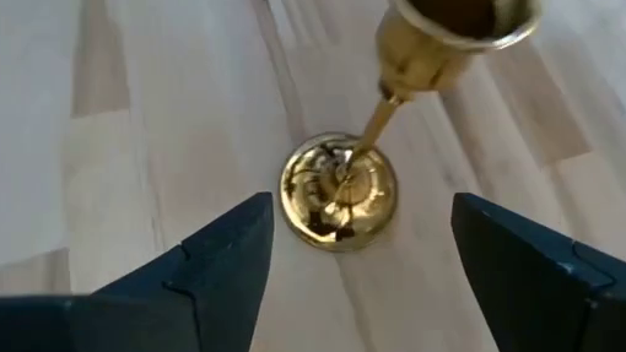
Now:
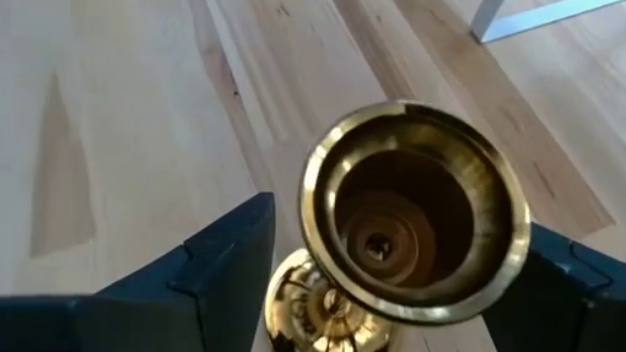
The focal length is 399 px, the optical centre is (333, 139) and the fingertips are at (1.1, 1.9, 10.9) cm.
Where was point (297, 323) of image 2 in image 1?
[313, 197]
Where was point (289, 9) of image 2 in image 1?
out of view
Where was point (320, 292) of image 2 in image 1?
[330, 170]
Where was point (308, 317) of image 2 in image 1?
[322, 190]
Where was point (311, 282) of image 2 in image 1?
[318, 166]
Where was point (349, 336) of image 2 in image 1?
[349, 206]
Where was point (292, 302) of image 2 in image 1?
[306, 184]
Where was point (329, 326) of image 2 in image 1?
[339, 192]
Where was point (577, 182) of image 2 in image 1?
[565, 114]
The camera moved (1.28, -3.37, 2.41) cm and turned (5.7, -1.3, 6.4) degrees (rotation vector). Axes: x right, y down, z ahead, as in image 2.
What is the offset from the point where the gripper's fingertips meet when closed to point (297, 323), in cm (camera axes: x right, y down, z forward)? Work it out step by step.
Match in image 1: (313, 197)
Lens distortion: small
Without the rotation = (313, 197) rotated by (-5.7, 1.3, -6.4) degrees = (331, 240)
Shift in y = 240 - 323 = -83 px
Pixels from centre = 240 - 139 = 101 px
Depth = (focal length × move down - pixels from centre × move ahead) / shift = (399 × (-3.37) - 101 × 2.41) / (-83) = (-1344.63 - 243.41) / (-83) = -1588.04 / (-83) = 19.1 cm
Right of the camera = (x - centre x) × depth / focal length = (297 - 333) × 19.1 / 399 = -1.7 cm
Down from the camera = (y - centre y) × depth / focal length = (323 - 139) × 19.1 / 399 = 8.8 cm
Offset = (right, down, depth) - fingertips = (-1.7, 8.8, 19.1) - (1.1, 1.9, 10.9) = (-2.8, 6.9, 8.2) cm
Between the fingers? no
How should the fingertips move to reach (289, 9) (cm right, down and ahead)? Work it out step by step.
Match in image 1: out of view, so can't triangulate
Estimated depth ≈ 29.1 cm
Right of the camera = (x - centre x) × depth / focal length = (289 - 333) × 29.1 / 399 = -3.2 cm
Down from the camera = (y - centre y) × depth / focal length = (9 - 139) × 29.1 / 399 = -9.5 cm
Offset = (right, down, depth) - fingertips = (-3.2, -9.5, 29.1) - (1.1, 1.9, 10.9) = (-4.3, -11.4, 18.2) cm
Between the fingers? no
